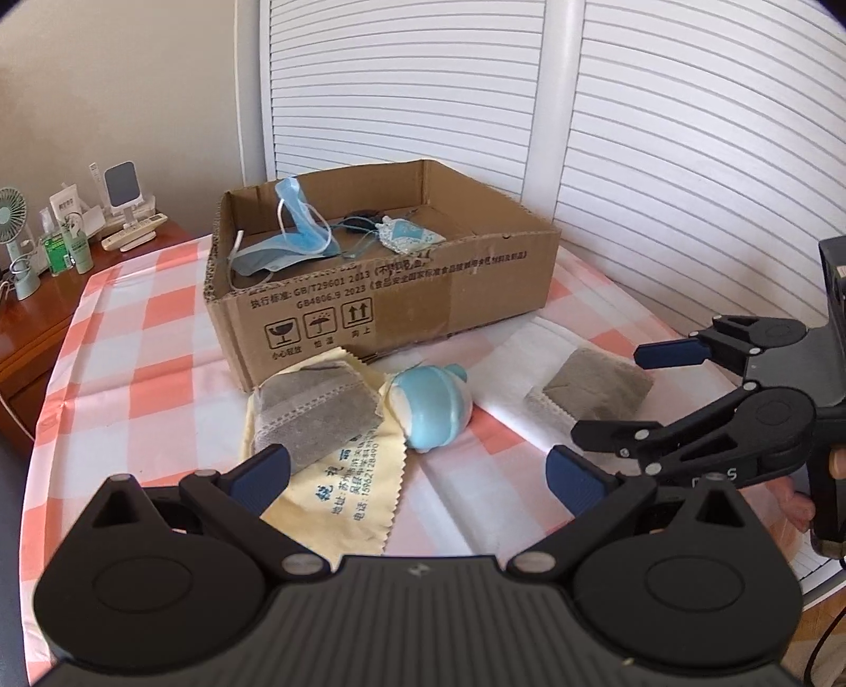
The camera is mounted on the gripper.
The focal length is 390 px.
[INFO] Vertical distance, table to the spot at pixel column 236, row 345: 0.04 m
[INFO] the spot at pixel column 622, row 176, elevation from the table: 0.09 m
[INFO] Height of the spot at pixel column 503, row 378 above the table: 0.00 m
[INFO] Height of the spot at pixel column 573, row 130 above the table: 0.13 m
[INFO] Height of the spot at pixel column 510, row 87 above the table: 0.17 m
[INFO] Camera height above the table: 0.19 m
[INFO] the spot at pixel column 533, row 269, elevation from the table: 0.05 m
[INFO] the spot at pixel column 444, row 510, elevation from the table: 0.00 m
